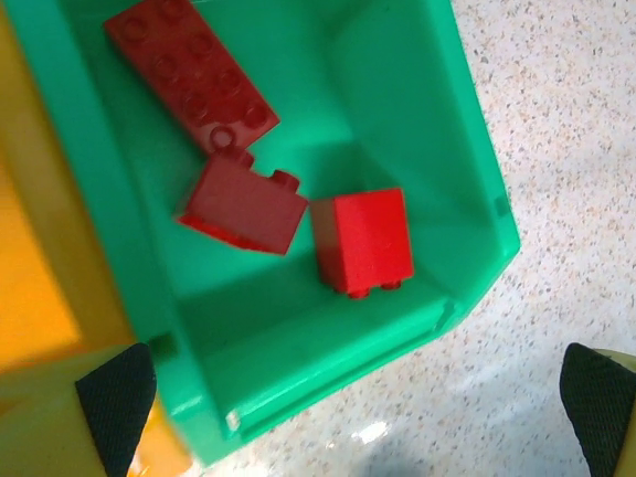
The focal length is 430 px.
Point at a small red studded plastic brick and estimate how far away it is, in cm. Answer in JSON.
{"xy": [161, 34], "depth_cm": 15.6}
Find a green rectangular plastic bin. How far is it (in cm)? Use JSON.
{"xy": [343, 34], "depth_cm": 18.7}
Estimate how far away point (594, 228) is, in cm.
27.9
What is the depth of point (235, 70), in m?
0.167
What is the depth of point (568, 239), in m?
0.269
